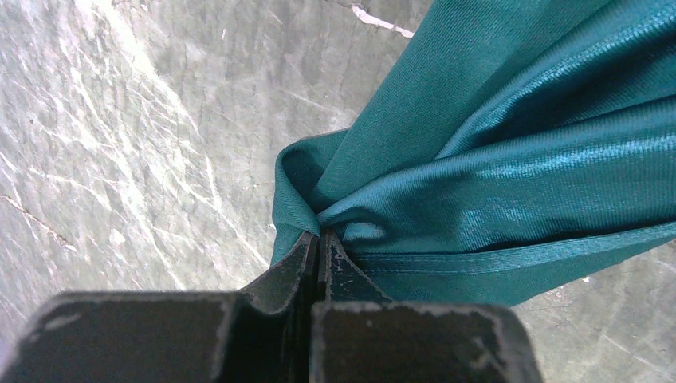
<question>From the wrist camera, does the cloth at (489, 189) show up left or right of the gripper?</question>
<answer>right</answer>
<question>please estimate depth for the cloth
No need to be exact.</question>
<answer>11 centimeters</answer>
